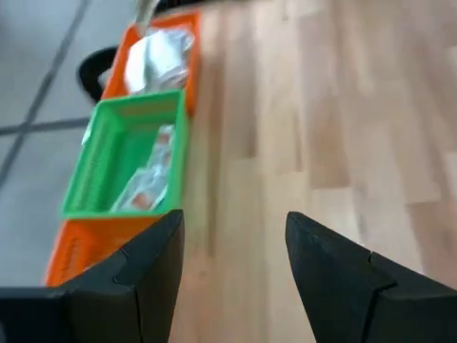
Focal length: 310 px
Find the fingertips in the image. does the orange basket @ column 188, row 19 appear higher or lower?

higher

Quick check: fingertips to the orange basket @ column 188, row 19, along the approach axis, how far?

approximately 14.7 in

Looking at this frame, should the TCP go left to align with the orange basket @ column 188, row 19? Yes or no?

yes

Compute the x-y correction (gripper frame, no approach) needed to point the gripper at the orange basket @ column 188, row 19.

left: 1.9 in, then up: 4.4 in

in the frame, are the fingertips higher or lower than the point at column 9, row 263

higher

